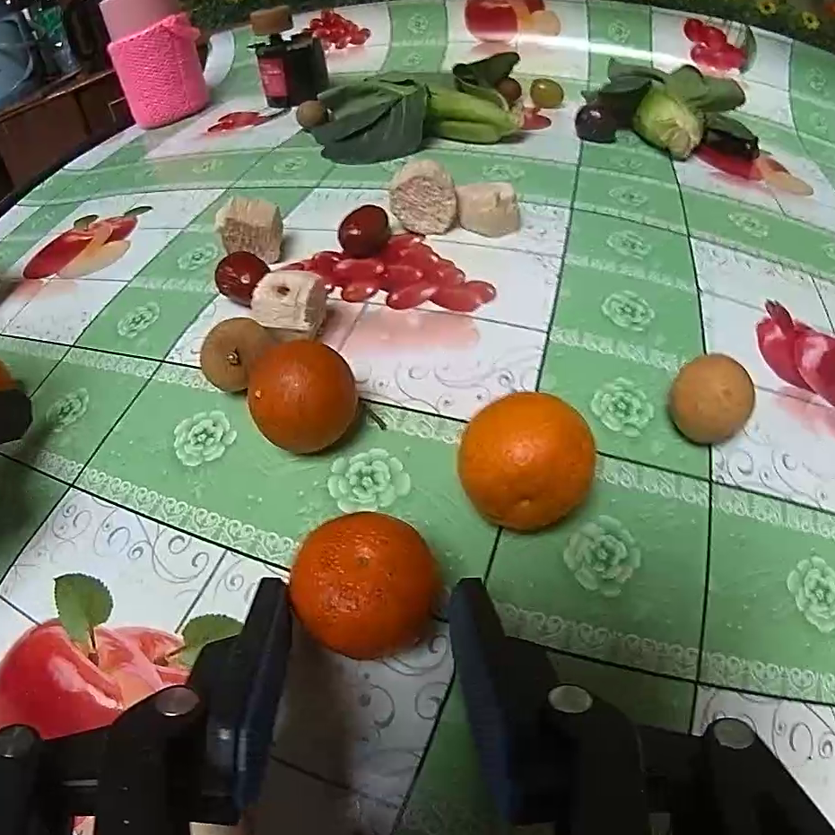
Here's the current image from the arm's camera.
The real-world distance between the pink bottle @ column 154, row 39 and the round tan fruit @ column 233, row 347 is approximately 407 mm.
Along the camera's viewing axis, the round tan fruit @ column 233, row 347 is 169 mm out.
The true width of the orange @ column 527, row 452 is 33 mm.
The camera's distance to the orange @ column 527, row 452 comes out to 119 mm.
